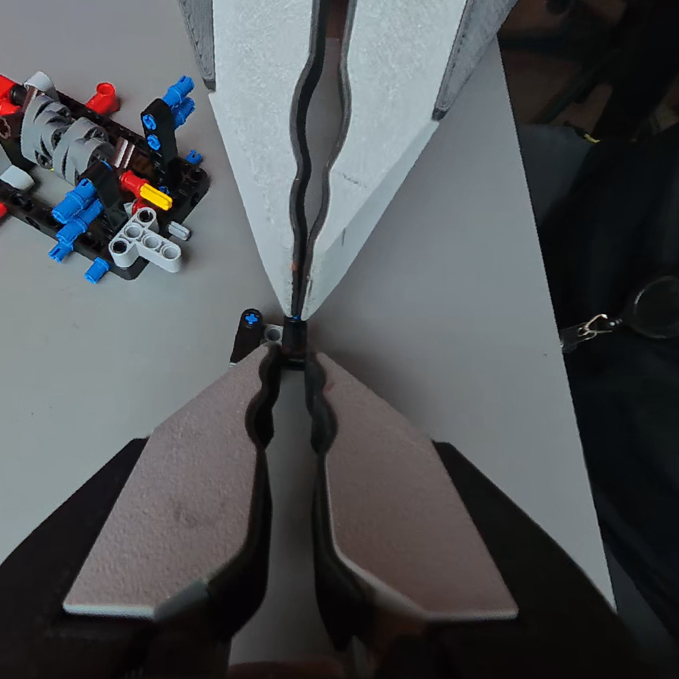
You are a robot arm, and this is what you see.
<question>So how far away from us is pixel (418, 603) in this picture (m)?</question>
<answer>0.062</answer>
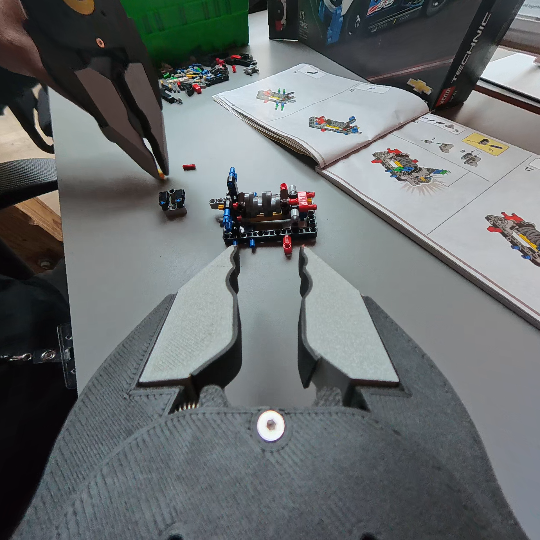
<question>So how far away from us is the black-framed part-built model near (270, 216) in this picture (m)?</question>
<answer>0.208</answer>
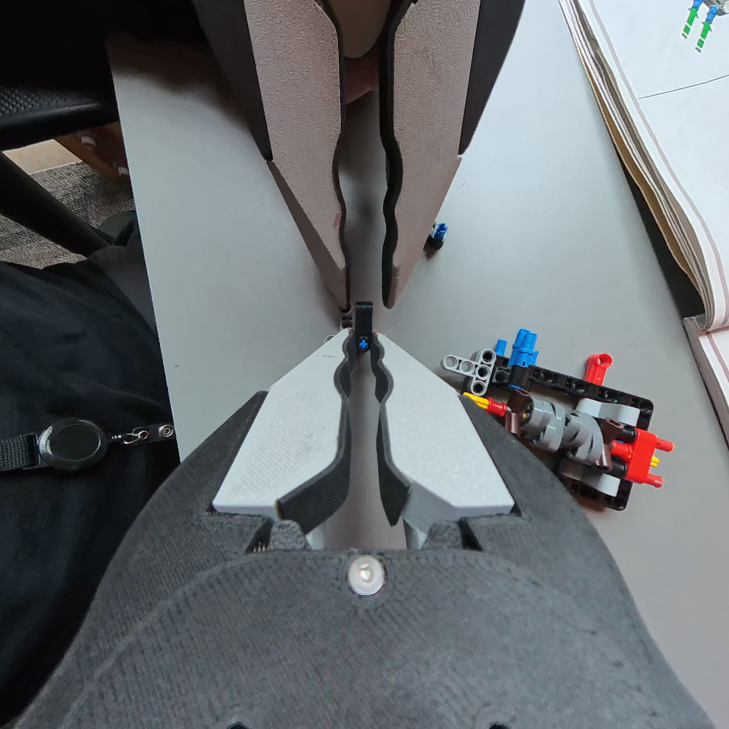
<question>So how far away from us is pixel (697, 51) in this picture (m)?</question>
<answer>0.162</answer>
